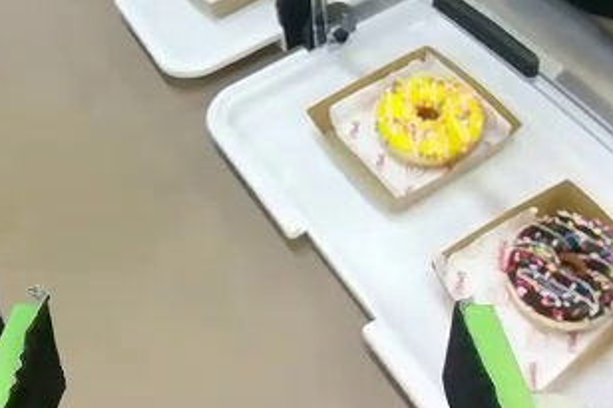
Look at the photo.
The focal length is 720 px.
To bring the chocolate donut seen at (568, 269) to the yellow donut seen at (430, 120), should the robot move it toward the left or the right side of the image?
Answer:
left
With the gripper camera view in mind, would the yellow donut seen at (430, 120) be wider than 0.04m? Answer yes or no.
Answer:
Yes
Toward the yellow donut seen at (430, 120), does the chocolate donut seen at (568, 269) need to move up or down in the image?
Answer:
up
